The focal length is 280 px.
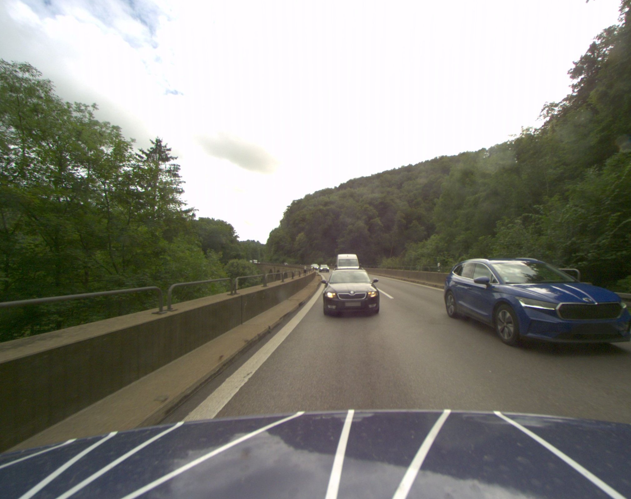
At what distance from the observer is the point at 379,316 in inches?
350

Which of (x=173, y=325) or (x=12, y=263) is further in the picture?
(x=12, y=263)

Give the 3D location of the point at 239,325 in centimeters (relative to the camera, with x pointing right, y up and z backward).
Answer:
(-170, -177, -676)

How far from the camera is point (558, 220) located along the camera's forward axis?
11.8 metres

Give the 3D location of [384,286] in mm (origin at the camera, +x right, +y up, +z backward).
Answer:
(5069, -2672, -19883)

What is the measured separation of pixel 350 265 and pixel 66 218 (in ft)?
58.3

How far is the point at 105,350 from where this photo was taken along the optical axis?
333cm

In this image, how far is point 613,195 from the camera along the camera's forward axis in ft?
33.6

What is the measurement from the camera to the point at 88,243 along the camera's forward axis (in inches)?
571

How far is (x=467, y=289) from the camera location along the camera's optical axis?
6524 mm

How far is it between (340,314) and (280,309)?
2.89 metres

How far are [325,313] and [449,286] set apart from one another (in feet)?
12.4

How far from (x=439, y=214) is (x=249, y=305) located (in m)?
36.6

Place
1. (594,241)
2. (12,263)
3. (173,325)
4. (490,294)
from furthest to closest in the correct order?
(12,263) → (594,241) → (490,294) → (173,325)

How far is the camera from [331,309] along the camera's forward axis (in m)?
8.23

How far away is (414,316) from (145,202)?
40.1ft

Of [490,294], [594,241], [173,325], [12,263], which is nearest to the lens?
[173,325]

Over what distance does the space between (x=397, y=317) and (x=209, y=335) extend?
5.50 metres

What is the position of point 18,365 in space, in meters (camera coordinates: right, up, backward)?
(-2.59, -1.04, -2.83)

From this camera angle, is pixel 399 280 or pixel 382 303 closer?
pixel 382 303

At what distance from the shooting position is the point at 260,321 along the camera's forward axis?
8.09 m

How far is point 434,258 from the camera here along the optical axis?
117 feet

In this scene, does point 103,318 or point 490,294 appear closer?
point 490,294
